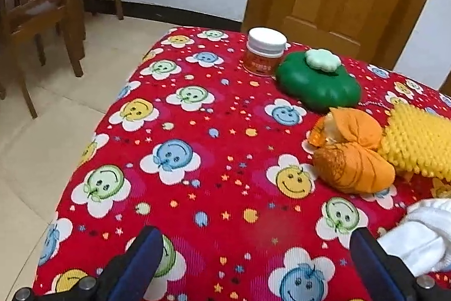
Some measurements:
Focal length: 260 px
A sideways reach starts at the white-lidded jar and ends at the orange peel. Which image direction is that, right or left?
right

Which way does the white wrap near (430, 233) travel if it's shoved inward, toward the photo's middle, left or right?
left

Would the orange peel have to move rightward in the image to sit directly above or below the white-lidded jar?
no

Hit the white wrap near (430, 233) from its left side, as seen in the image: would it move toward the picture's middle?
no

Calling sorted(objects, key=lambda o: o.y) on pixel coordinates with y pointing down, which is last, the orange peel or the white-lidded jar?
the orange peel

